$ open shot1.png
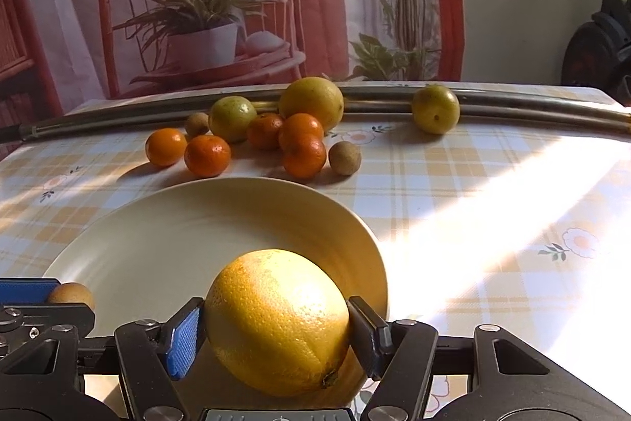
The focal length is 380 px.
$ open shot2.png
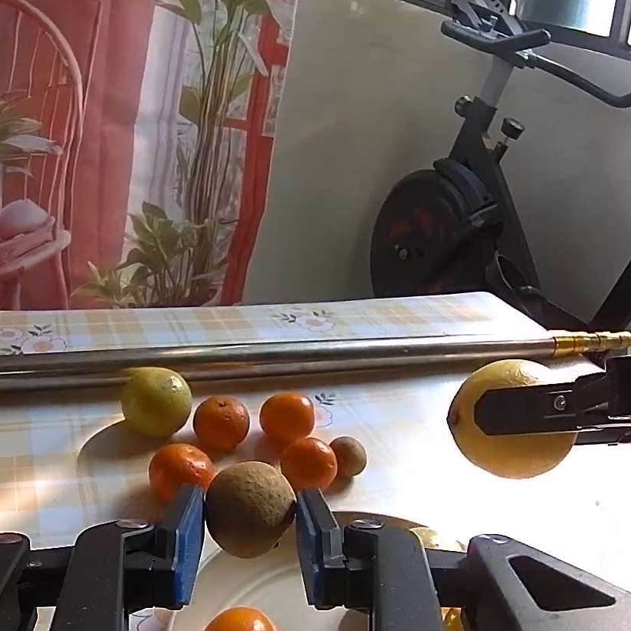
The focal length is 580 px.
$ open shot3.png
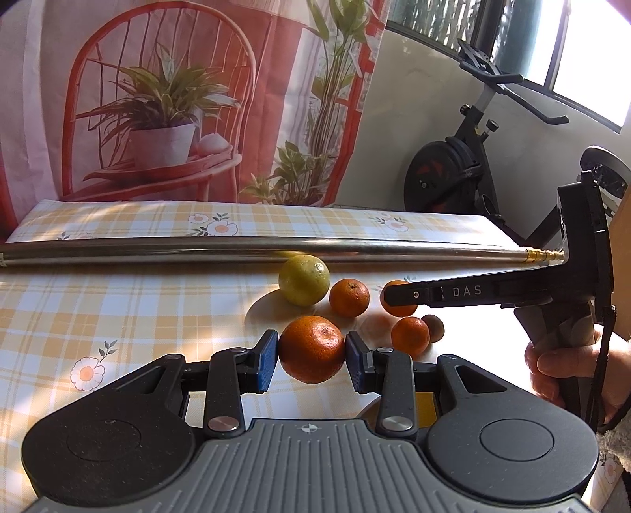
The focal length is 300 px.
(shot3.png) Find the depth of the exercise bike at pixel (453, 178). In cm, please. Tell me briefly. The estimated depth of the exercise bike at pixel (453, 178) from the camera is 111.8cm.
